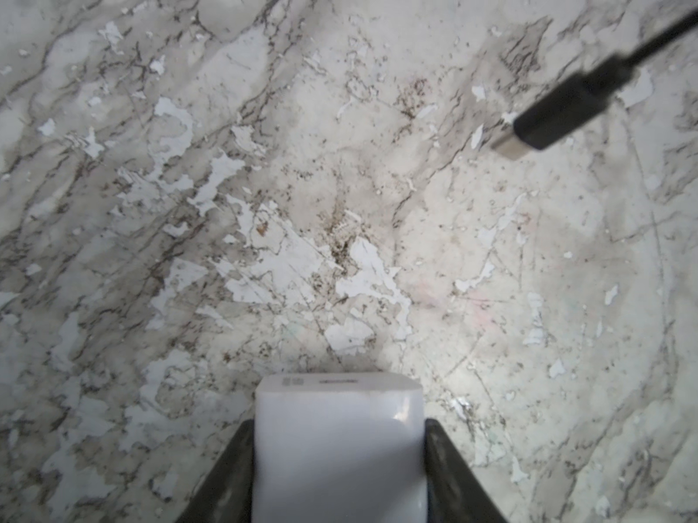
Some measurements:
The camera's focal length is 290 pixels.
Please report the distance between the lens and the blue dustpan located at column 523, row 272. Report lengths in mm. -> blue dustpan not visible
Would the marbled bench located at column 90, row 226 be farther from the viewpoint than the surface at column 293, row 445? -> yes
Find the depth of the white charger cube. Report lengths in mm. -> 78
